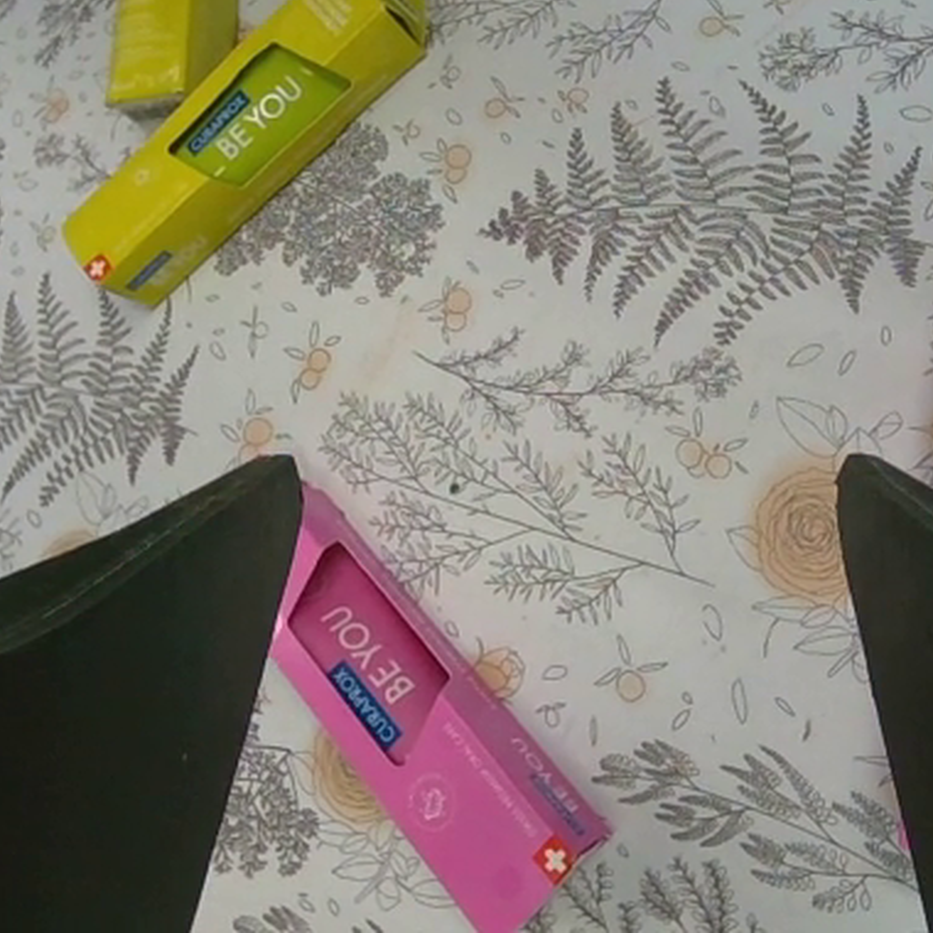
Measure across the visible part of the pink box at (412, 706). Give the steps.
True size ≈ 4.5 cm
Edges: (350, 760), (464, 663)
Size in the image = √((464 − 350)² + (760 − 663)²) = 150 px
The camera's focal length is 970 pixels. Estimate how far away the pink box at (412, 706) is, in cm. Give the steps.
Depth = focal length × true size ÷ size in the image = 970 × 4.5 ÷ 150 = 29.1 cm
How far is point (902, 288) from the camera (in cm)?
31.2
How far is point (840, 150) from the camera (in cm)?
33.0
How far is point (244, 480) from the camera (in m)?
0.13
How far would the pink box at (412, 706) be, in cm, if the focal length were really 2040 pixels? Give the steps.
Depth = focal length × true size ÷ size in the image = 2040 × 4.5 ÷ 150 = 61.2 cm
